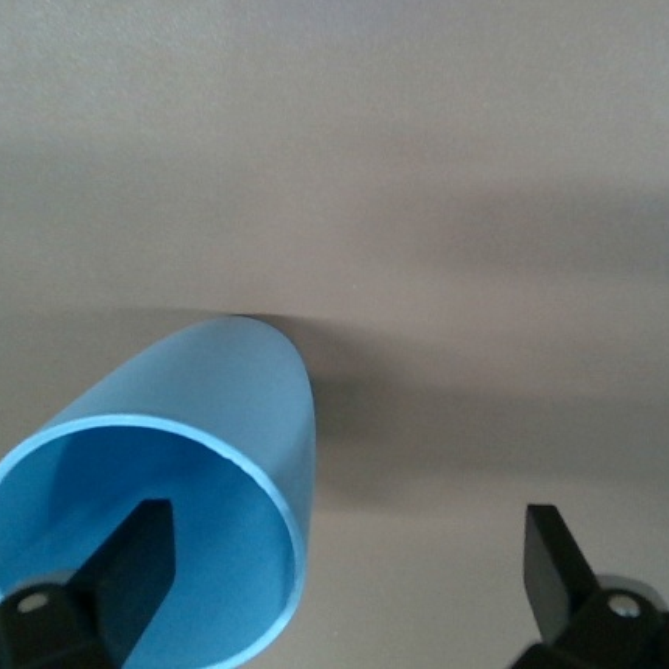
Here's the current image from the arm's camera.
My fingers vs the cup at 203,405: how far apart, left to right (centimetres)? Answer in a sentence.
The side offset from the fingertips to the cup at 203,405 works out to 3.6 centimetres left.
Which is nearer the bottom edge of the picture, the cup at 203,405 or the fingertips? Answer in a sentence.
The fingertips are nearer the bottom of the picture than the cup at 203,405.
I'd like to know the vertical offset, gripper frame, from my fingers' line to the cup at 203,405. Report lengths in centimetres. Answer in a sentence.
According to the wrist camera, the cup at 203,405 sits relative to the claw's center line at 3.5 centimetres up.
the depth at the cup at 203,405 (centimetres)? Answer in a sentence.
The range from the camera to the cup at 203,405 is 14.7 centimetres.
